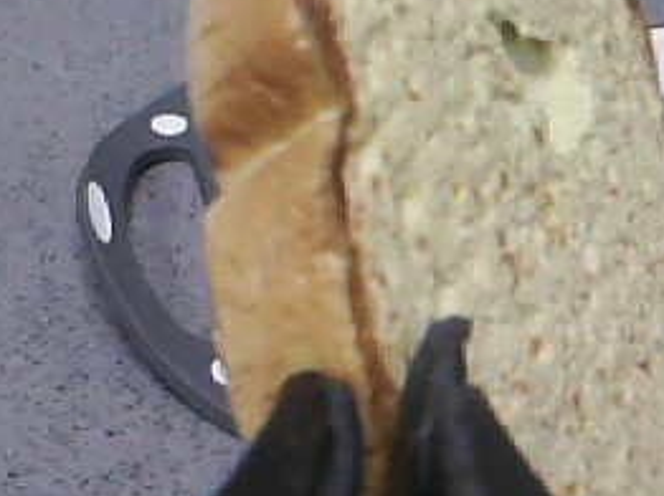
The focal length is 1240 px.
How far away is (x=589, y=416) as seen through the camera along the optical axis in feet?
0.48

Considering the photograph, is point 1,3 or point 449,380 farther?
point 1,3

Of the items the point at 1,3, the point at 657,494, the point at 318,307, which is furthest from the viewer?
the point at 1,3

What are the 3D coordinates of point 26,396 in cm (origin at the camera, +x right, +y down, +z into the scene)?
(-10.0, 4.8, 41.7)

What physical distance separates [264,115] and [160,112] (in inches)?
16.30

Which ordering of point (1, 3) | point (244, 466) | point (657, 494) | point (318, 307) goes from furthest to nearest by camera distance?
point (1, 3) > point (657, 494) > point (318, 307) > point (244, 466)

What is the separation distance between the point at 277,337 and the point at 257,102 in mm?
24

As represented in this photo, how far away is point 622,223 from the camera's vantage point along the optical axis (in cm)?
15.9

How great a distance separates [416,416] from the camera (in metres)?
0.11

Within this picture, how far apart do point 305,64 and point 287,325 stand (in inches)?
1.03

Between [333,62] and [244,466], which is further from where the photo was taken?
[333,62]

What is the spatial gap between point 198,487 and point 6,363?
85mm

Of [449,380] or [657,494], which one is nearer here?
[449,380]

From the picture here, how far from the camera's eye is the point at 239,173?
130 millimetres

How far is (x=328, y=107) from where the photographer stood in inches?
4.86

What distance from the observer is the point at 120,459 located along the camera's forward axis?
0.40 meters

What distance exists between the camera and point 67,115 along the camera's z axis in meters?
0.54

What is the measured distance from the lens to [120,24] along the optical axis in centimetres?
60.6

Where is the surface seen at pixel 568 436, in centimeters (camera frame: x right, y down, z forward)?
(2.7, 2.2, 14.2)

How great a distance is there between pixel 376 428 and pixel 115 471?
288 millimetres

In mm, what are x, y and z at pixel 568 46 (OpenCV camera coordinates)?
(30, -26, 157)

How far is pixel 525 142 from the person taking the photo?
14.6 centimetres
